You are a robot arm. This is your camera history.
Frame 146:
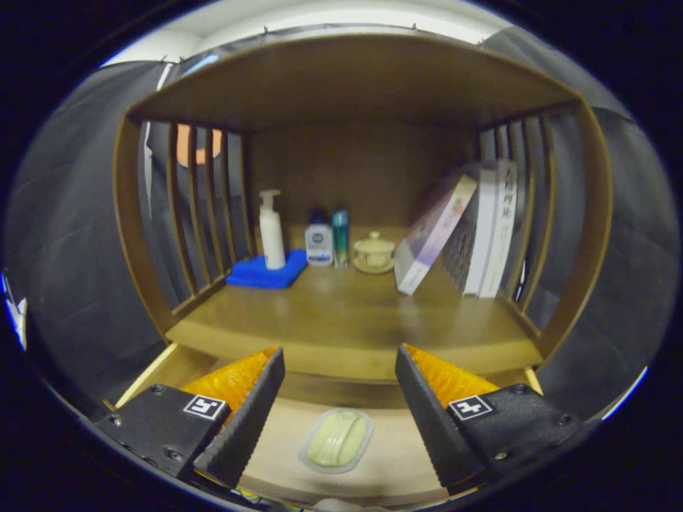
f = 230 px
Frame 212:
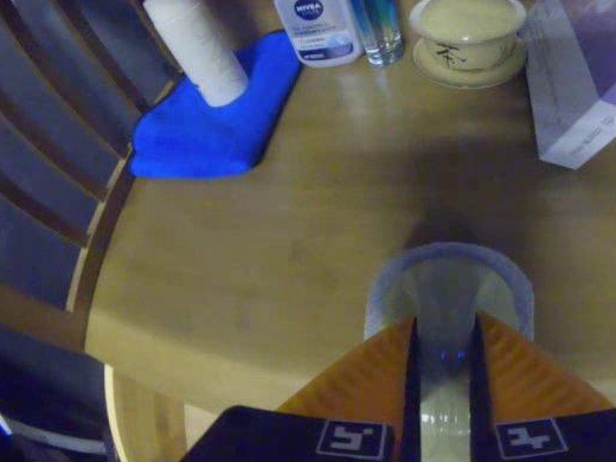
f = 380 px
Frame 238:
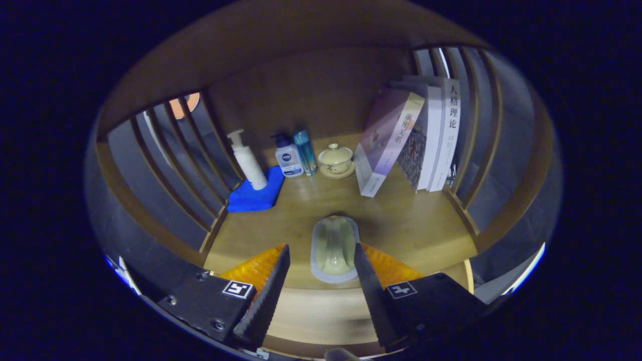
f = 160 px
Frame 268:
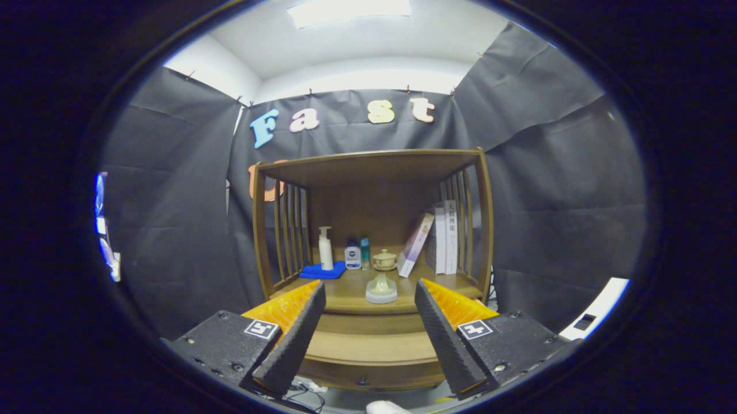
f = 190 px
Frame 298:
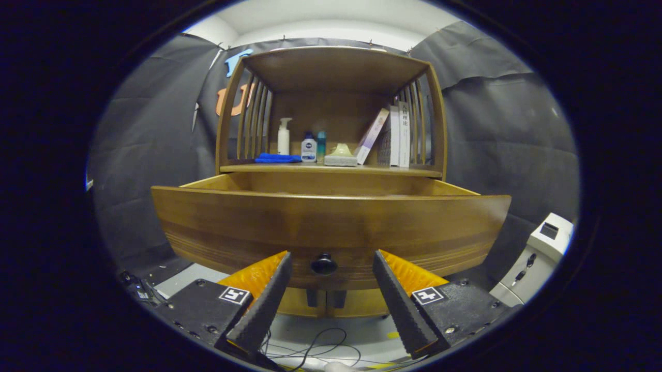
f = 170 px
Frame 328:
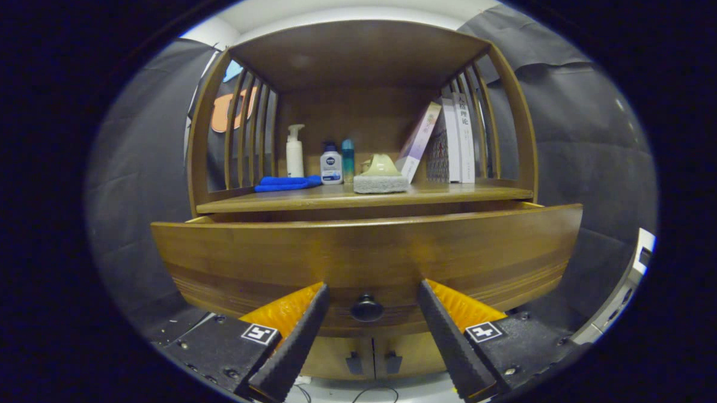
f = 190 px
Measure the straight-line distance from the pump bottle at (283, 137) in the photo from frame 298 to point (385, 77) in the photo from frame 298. 0.46 metres
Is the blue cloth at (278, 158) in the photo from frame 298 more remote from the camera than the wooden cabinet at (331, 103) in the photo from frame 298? no
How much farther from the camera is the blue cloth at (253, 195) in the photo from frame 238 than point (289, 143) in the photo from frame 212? 0.09 metres
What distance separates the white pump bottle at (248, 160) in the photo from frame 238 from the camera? 0.35 metres
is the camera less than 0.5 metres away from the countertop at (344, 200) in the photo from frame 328 yes
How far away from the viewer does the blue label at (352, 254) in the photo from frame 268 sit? 0.68 metres
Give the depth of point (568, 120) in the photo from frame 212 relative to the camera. 0.16 metres
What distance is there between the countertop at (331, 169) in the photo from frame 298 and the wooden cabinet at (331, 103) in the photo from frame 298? 0.47 metres
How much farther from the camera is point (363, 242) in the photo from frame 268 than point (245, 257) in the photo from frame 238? 0.43 metres
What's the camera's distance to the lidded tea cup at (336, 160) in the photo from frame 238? 0.35 metres
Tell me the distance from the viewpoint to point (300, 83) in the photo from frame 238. 0.29 metres
